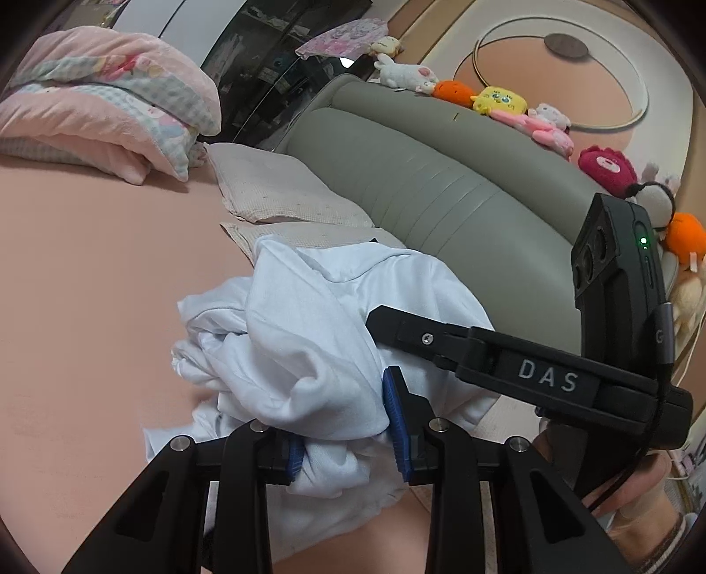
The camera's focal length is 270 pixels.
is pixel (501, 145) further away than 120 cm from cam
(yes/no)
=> No.
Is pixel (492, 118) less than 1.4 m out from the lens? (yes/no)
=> Yes.
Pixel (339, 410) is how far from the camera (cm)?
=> I'd estimate 8.5 cm.
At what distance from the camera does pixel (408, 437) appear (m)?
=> Pixel (408, 437) sits about 0.075 m away.
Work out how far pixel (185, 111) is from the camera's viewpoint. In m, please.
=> Close to 0.426 m.
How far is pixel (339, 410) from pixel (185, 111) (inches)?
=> Looks like 27.3 in.
